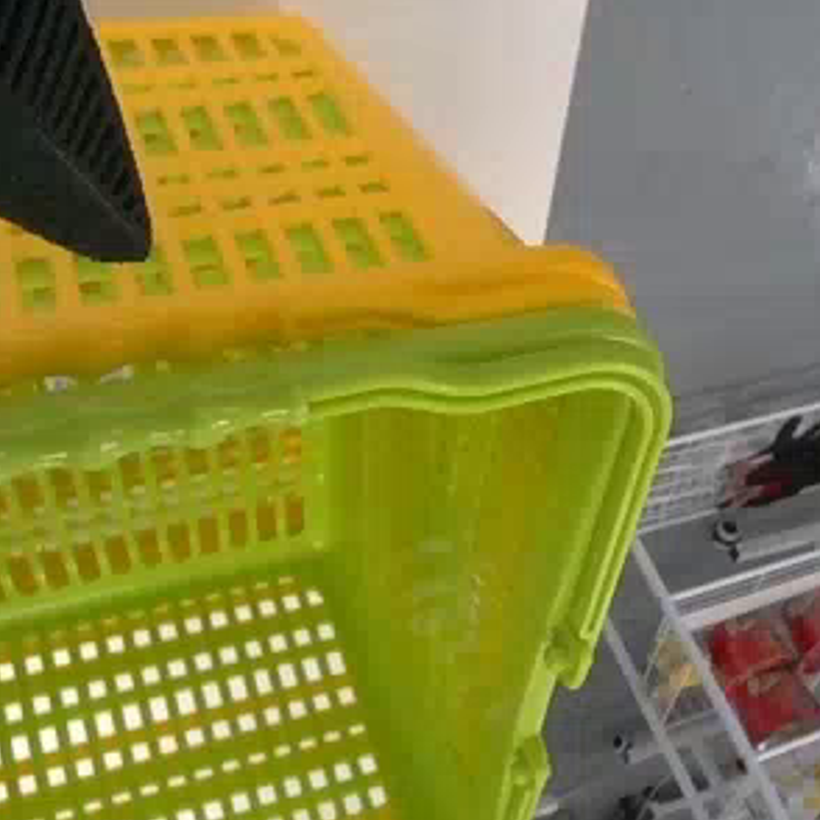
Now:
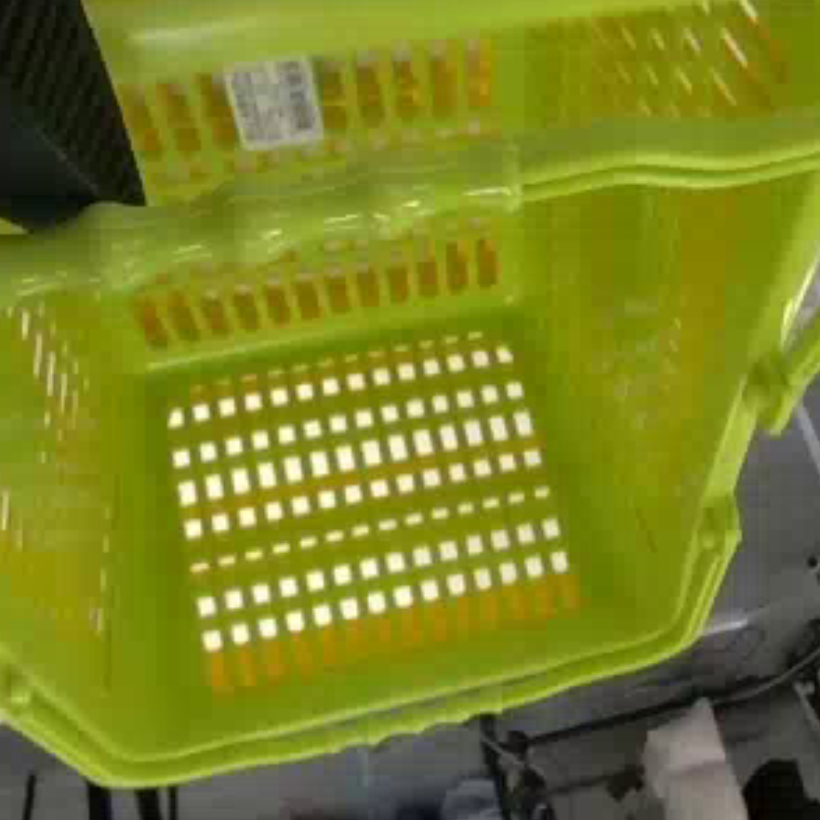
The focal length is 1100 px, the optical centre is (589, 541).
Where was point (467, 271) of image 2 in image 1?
[275, 522]
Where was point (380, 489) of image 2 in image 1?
[195, 737]
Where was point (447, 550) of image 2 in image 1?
[265, 794]
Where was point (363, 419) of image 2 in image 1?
[176, 669]
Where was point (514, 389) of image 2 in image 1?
[326, 630]
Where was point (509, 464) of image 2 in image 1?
[323, 703]
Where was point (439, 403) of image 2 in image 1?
[252, 647]
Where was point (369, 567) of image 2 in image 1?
[186, 818]
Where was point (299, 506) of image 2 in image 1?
[111, 761]
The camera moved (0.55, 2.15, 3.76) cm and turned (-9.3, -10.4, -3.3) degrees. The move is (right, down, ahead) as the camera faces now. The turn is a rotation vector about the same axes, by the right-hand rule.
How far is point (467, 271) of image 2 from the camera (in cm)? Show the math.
Same point in image 1: (275, 522)
Lens distortion: small
Without the rotation = (275, 522) rotated by (9.3, 10.4, 3.3) degrees = (486, 332)
Parallax in y = 332 - 271 = 61 px
Pixels from centre = 332 - 541 = -209 px
Depth = (focal length * move down - pixels from centre * move ahead) / parallax = (1100 * 2.15 - (-209) * 3.76) / 61 = (2365 - (-785.84)) / 61 = 3150.84 / 61 = 51.7 cm
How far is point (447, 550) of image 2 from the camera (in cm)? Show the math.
Same point in image 1: (265, 794)
Lens distortion: small
Without the rotation = (265, 794) rotated by (9.3, 10.4, 3.3) degrees = (470, 593)
Parallax in y = 593 - 550 = 43 px
Pixels from centre = 593 - 541 = 52 px
Depth = (focal length * move down - pixels from centre * move ahead) / parallax = (1100 * 2.15 - 52 * 3.76) / 43 = (2365 - 195.52) / 43 = 2169.48 / 43 = 50.5 cm
